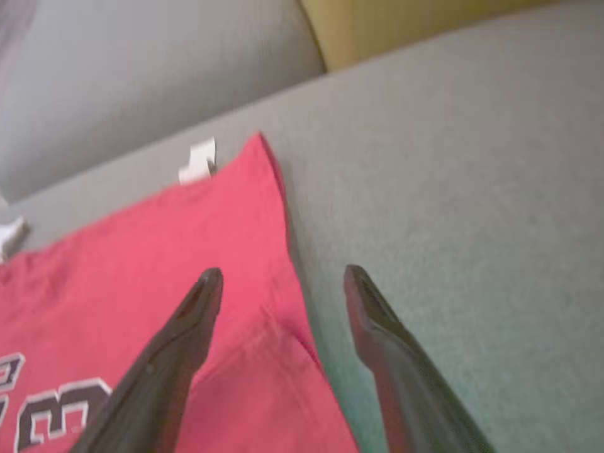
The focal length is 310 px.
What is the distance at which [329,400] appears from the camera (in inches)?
5.23

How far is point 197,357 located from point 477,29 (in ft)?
1.135

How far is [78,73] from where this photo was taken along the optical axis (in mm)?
439

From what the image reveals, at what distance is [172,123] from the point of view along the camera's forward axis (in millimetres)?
425

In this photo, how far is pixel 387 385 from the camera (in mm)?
70

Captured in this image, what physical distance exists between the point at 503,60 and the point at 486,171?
117mm

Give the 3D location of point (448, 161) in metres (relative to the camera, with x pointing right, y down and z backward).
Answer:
(0.094, -0.042, -0.210)

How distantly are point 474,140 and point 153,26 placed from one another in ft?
1.497

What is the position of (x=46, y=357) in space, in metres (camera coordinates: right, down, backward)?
(-0.177, 0.090, -0.191)

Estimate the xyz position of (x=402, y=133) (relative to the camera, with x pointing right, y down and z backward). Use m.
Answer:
(0.071, -0.065, -0.231)

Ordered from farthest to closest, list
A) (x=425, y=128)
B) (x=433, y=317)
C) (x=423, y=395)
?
(x=425, y=128) → (x=433, y=317) → (x=423, y=395)

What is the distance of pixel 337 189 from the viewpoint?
21.6cm

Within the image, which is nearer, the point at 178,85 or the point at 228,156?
the point at 228,156

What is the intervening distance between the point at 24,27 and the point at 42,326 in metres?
2.398

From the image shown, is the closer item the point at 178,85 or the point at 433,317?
the point at 433,317

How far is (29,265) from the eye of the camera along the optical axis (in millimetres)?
228

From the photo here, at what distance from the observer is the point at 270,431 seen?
136 mm

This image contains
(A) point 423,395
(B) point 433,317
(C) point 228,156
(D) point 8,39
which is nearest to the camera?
(A) point 423,395

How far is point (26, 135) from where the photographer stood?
42.8 cm

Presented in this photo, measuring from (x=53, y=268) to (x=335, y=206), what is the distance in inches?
8.70

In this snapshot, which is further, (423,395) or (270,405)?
(270,405)

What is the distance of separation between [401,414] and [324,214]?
152mm

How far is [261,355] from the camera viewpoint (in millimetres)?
142
